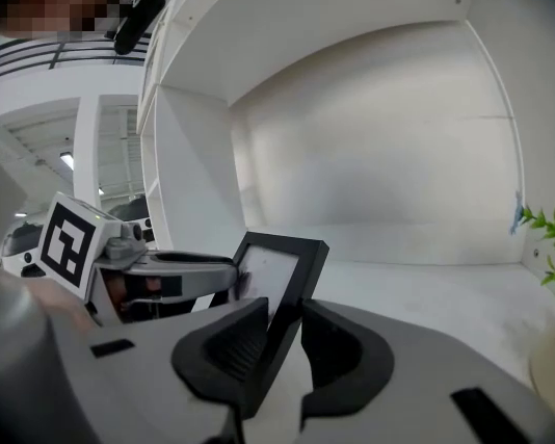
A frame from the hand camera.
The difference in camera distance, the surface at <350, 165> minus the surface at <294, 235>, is -6.5 cm.
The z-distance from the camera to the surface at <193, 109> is 35.4 cm.
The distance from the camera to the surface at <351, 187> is 33.5 cm.
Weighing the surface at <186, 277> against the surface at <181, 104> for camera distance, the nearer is the surface at <186, 277>.
